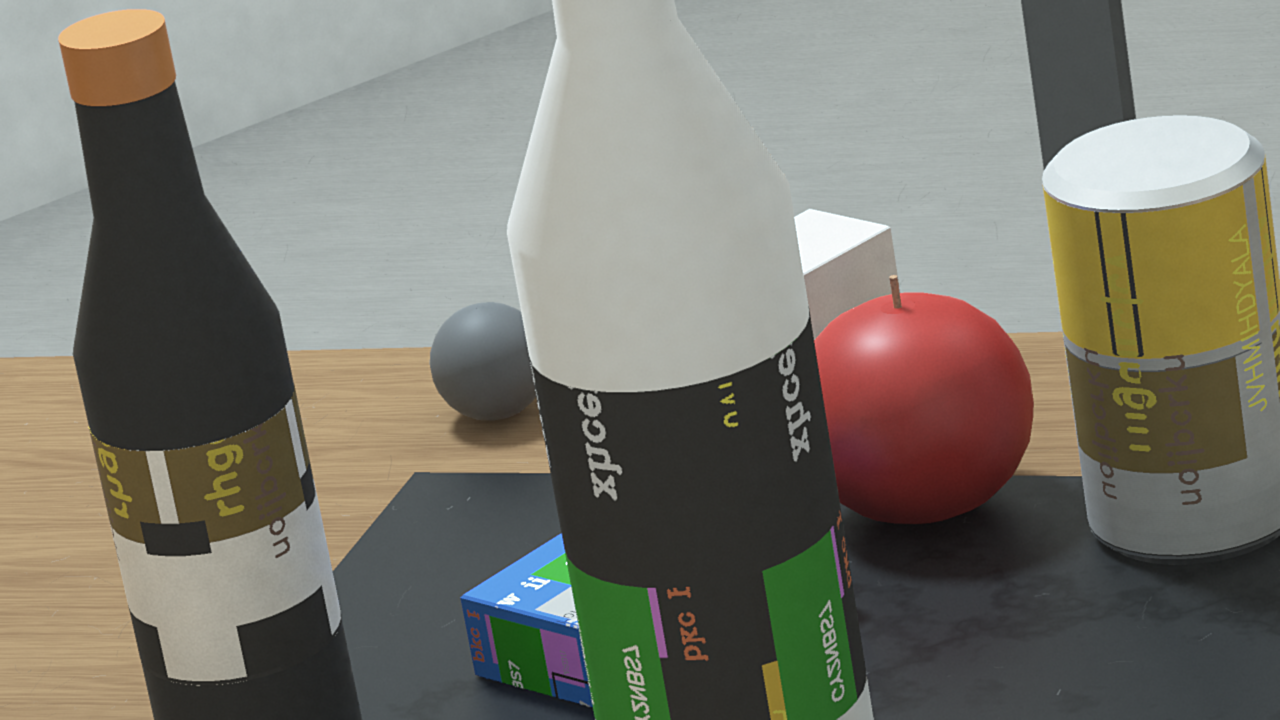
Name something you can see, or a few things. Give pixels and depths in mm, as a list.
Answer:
- bottle (194, 412): 1391 mm

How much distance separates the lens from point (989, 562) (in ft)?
4.951

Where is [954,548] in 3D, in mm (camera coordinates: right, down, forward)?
(97, 58, 1522)

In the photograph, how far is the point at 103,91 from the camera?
136.8 cm

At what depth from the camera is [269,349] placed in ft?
4.599

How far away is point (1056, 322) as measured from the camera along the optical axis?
3.821 meters

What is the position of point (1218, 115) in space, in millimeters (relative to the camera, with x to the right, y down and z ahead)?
(486, -206, 4162)

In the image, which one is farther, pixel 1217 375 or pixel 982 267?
pixel 982 267

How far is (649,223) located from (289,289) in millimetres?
2872

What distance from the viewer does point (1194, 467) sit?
1469 millimetres

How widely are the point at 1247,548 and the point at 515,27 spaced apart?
3200mm

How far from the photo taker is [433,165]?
14.263 feet

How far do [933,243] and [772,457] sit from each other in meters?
2.706

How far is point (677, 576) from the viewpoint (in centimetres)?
131.4

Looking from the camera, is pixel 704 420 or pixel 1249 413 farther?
pixel 1249 413

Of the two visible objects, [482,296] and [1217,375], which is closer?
[1217,375]

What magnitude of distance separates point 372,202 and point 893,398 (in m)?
2.808

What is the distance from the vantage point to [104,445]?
4.617 ft
